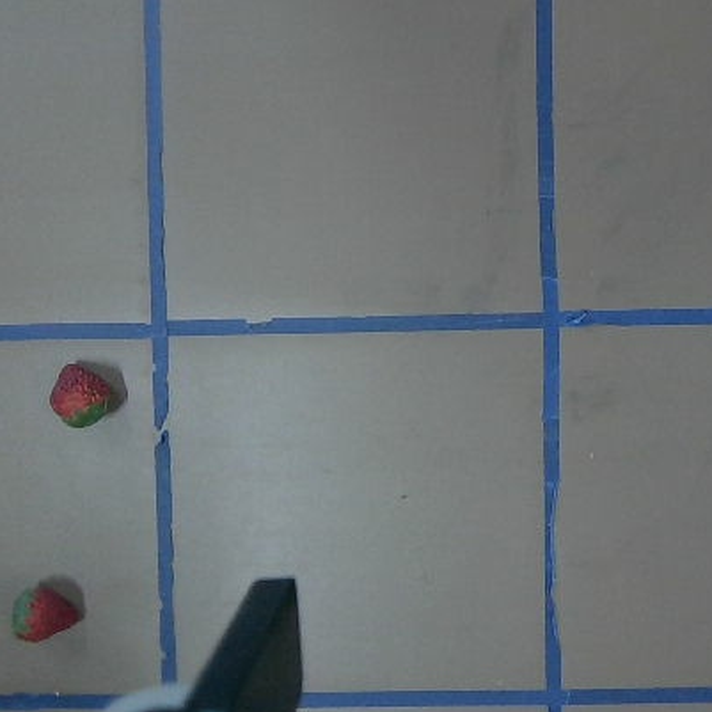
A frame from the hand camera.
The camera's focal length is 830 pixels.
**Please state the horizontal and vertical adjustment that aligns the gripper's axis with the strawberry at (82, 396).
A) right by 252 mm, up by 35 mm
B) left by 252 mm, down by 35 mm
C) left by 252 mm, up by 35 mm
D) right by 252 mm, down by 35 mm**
B) left by 252 mm, down by 35 mm

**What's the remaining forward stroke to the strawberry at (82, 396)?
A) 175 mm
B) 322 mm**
B) 322 mm

